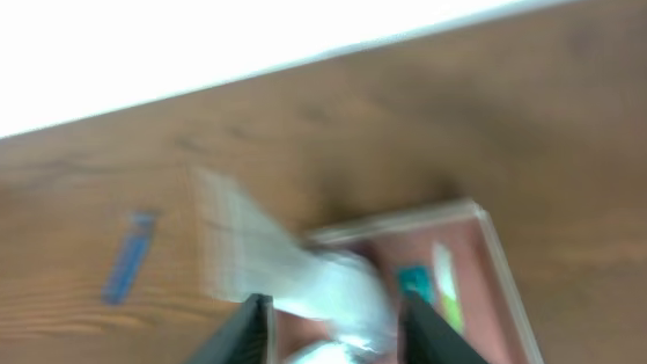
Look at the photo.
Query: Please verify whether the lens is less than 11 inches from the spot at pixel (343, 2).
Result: nope
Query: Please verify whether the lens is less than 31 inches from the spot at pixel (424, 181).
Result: yep
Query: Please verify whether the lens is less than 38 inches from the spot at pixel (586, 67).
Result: yep
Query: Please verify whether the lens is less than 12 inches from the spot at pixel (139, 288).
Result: nope
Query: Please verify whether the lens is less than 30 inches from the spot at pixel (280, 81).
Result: yep
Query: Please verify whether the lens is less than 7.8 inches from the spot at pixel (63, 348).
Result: nope
